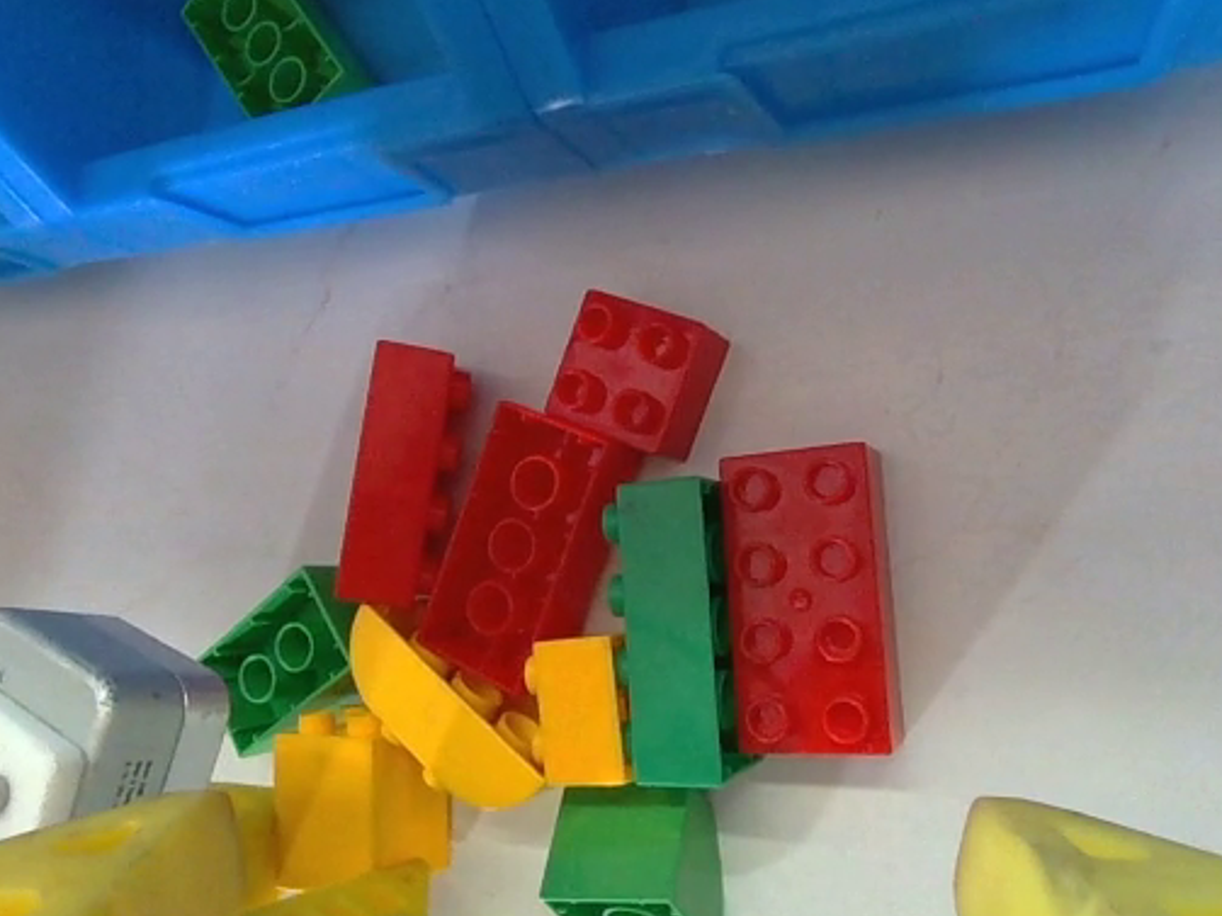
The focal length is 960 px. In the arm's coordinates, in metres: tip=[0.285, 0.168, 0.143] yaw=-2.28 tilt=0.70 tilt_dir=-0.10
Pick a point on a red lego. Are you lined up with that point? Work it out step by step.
Red lego: at (812, 611)
Spot straight below the gripper: (831, 714)
Gap right in the image ≈ -0.004 m
Gap up in the image ≈ 0.020 m
Image right, in the arm's axes = (cos(yaw), sin(yaw)) = (cos(-2.28), sin(-2.28)) = (-0.651, -0.759)
Image up, in the arm's axes = (-sin(yaw), cos(yaw)) = (0.759, -0.651)
Move = gap right · image right + gap up · image up = -0.004 · (-0.651, -0.759) + 0.020 · (0.759, -0.651) = (0.018, -0.010) m
Goal = tip + move = (0.285, 0.168) + (0.018, -0.010) = (0.303, 0.158) m
Distance to move = √(0.018² + (-0.010)²) = 0.021 m
Lined up (within 0.02 m)? 0.021 ≥ 0.02, so no
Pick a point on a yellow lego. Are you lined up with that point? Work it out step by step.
Yellow lego: at (574, 683)
Spot straight below the gripper: (831, 714)
Gap right in the image ≈ -0.054 m
Gap up in the image ≈ 0.004 m
Image right, in the arm's axes = (cos(yaw), sin(yaw)) = (cos(-2.28), sin(-2.28)) = (-0.651, -0.759)
Image up, in the arm's axes = (-sin(yaw), cos(yaw)) = (0.759, -0.651)
Move = gap right · image right + gap up · image up = -0.054 · (-0.651, -0.759) + 0.004 · (0.759, -0.651) = (0.038, 0.038) m
Goal = tip + move = (0.285, 0.168) + (0.038, 0.038) = (0.323, 0.206) m
Distance to move = √(0.038² + 0.038²) = 0.054 m
Lined up (within 0.02 m)? 0.054 ≥ 0.02, so no
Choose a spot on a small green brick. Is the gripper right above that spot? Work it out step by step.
Small green brick: at (632, 871)
Spot straight below the gripper: (831, 714)
Gap right in the image ≈ -0.042 m
Gap up in the image ≈ -0.034 m
Image right, in the arm's axes = (cos(yaw), sin(yaw)) = (cos(-2.28), sin(-2.28)) = (-0.651, -0.759)
Image up, in the arm's axes = (-sin(yaw), cos(yaw)) = (0.759, -0.651)
Move = gap right · image right + gap up · image up = -0.042 · (-0.651, -0.759) + (-0.034) · (0.759, -0.651) = (0.002, 0.054) m
Goal = tip + move = (0.285, 0.168) + (0.002, 0.054) = (0.287, 0.222) m
Distance to move = √(0.002² + 0.054²) = 0.054 m
Lined up (within 0.02 m)? 0.054 ≥ 0.02, so no
